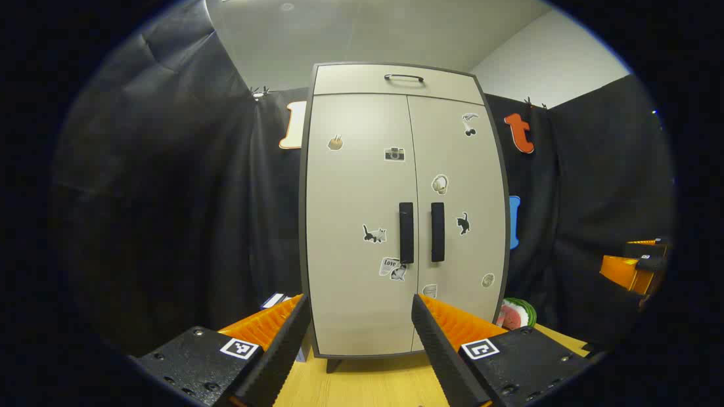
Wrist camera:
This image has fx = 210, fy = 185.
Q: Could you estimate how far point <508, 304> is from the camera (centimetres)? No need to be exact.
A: 62
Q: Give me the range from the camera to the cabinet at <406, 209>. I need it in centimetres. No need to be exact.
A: 41
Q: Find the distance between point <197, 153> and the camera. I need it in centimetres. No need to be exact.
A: 50
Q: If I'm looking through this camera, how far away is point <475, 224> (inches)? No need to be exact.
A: 17
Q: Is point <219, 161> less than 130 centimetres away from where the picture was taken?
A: yes
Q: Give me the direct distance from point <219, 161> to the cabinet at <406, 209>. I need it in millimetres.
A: 688
